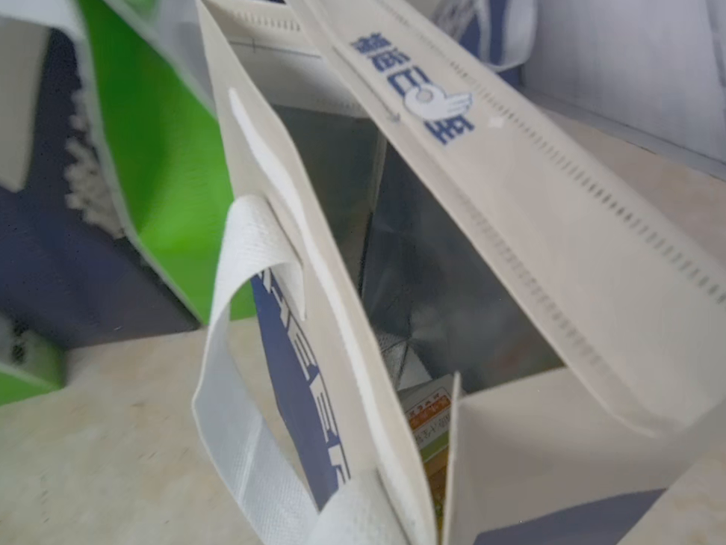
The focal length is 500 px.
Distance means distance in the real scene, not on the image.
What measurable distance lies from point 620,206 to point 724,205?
17.01 inches

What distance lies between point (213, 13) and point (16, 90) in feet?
0.511

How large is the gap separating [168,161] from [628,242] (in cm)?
24.2

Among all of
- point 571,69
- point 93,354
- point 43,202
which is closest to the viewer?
point 43,202

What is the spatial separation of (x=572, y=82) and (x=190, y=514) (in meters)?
0.491

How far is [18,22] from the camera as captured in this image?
11.06 inches

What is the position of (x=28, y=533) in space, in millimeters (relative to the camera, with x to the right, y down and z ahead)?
(-223, 166, 378)

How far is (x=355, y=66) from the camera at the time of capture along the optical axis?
0.151 meters

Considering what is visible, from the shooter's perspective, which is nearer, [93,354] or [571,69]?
[93,354]

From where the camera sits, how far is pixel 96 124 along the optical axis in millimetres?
233

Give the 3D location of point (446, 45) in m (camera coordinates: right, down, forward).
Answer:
(0.027, -0.066, 0.156)

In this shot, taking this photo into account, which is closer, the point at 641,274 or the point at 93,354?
the point at 641,274

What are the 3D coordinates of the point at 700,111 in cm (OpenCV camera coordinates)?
(30.8, -13.7, 41.7)

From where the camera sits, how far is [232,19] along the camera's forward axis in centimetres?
16.9

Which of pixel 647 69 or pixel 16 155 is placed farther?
pixel 647 69

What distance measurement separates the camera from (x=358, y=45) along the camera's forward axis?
0.158 m

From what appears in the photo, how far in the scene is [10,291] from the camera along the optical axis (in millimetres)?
338

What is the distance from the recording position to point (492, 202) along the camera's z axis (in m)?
0.112

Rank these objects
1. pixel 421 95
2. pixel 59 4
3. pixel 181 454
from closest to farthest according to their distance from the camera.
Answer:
pixel 421 95 < pixel 59 4 < pixel 181 454

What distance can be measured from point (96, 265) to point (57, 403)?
0.146 m

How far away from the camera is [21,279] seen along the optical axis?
0.331 meters

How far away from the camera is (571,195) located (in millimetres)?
110
